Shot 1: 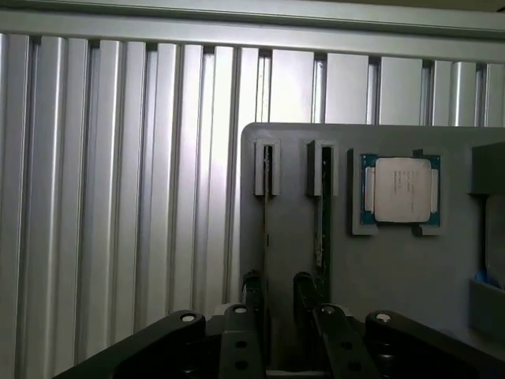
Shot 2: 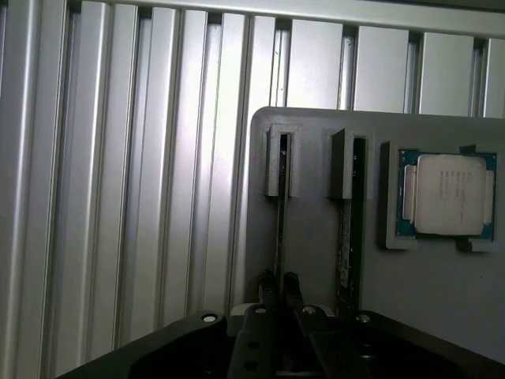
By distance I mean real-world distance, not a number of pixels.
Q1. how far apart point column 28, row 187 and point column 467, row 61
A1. 0.265 m

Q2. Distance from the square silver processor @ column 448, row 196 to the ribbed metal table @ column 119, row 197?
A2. 0.178 m

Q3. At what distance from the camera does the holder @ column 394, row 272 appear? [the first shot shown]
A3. 0.214 m

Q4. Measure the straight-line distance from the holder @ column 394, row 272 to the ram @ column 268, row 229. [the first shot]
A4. 0.094 m

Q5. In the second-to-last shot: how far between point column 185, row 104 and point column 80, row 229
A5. 0.113 m

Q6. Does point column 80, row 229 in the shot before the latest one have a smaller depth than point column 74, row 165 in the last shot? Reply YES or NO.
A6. NO

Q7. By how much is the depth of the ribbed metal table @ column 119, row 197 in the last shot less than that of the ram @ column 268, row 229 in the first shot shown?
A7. 0.033 m

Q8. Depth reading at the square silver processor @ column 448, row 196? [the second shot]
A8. 0.161 m

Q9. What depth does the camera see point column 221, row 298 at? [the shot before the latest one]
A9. 0.216 m

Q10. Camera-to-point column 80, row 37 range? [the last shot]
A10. 0.178 m

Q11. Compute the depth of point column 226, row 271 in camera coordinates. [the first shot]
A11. 0.217 m

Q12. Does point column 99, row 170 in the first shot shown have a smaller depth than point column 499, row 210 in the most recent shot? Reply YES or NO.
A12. NO

